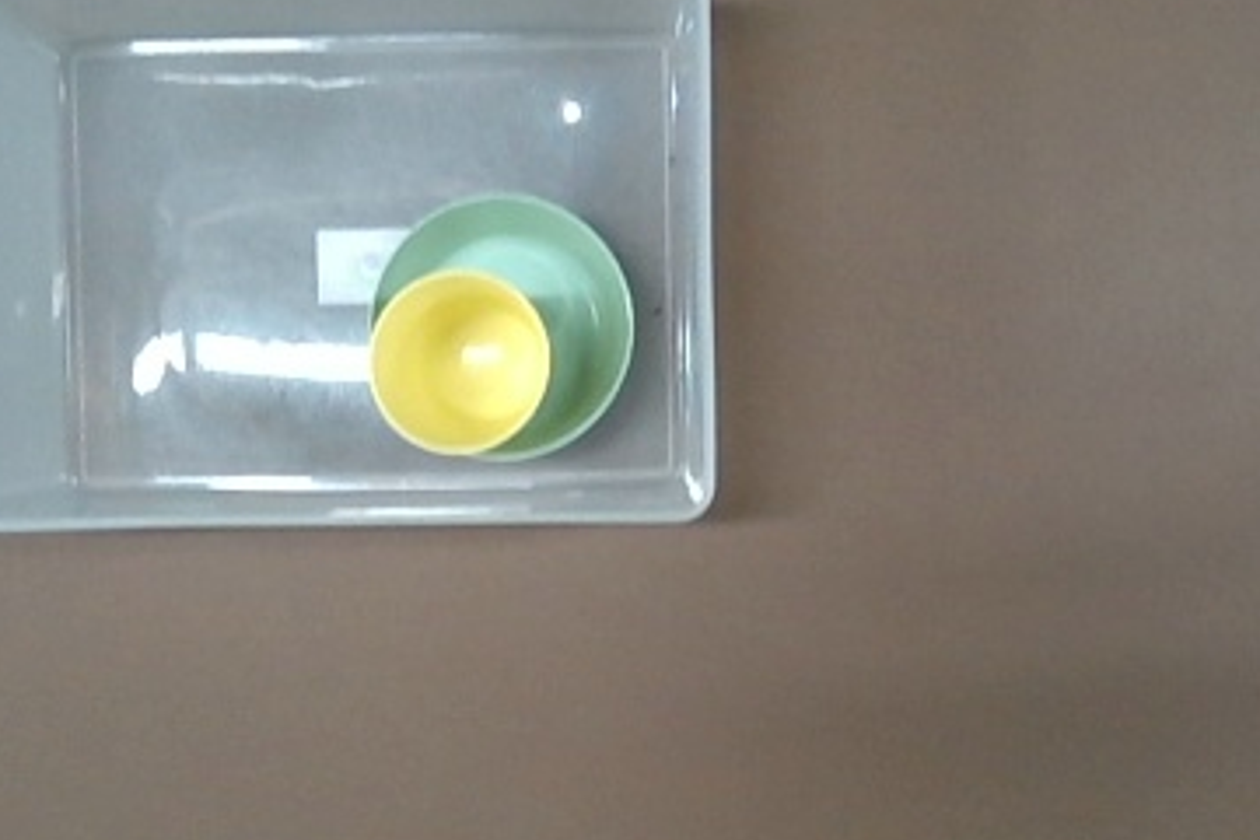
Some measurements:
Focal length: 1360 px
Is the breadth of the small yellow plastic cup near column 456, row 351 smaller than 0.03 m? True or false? False
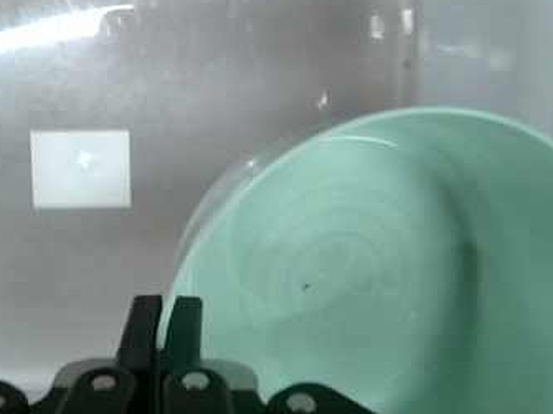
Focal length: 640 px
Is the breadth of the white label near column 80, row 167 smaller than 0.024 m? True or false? False
